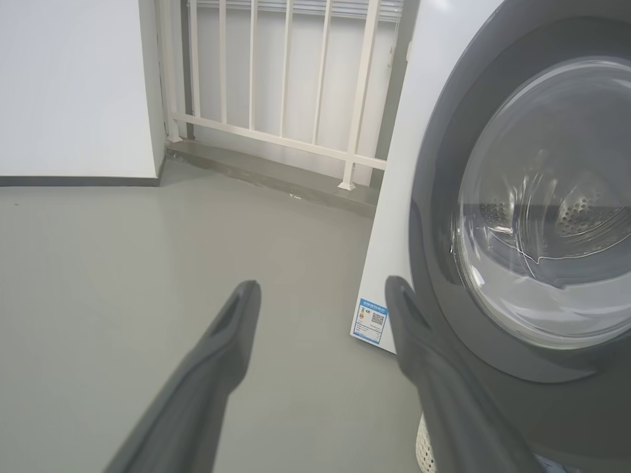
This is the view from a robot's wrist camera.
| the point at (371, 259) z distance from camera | 67.5cm |
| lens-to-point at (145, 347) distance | 72.7cm |
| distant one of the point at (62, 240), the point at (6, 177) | The point at (6, 177) |
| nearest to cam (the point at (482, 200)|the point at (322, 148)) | The point at (482, 200) |
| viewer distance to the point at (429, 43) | 50.5cm |
